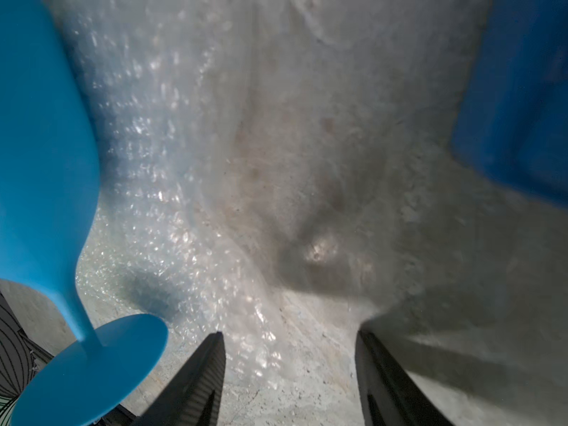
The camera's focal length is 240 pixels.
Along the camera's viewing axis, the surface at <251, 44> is 7 cm out.
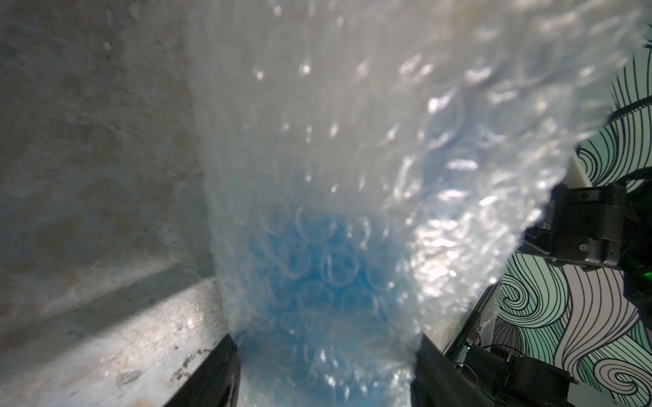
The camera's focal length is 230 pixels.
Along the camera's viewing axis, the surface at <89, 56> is 8 cm out.
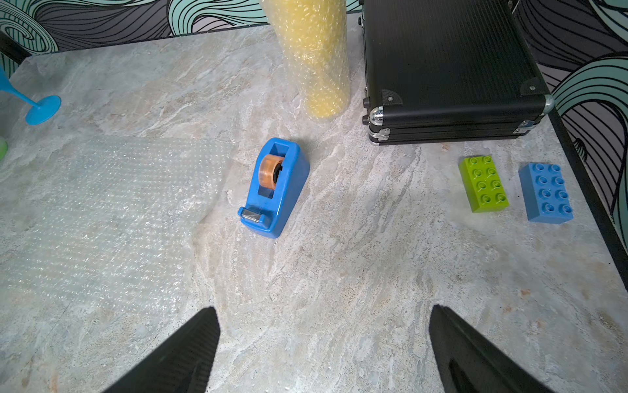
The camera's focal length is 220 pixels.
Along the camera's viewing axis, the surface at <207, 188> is 34 cm out.
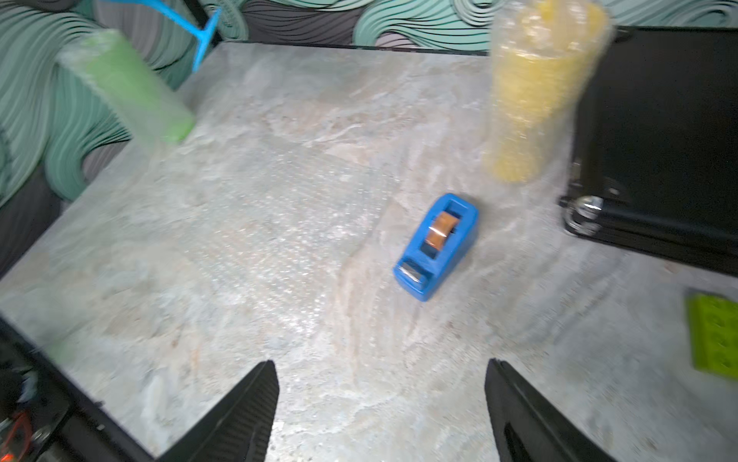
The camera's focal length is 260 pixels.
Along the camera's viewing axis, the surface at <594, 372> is 26 cm out.
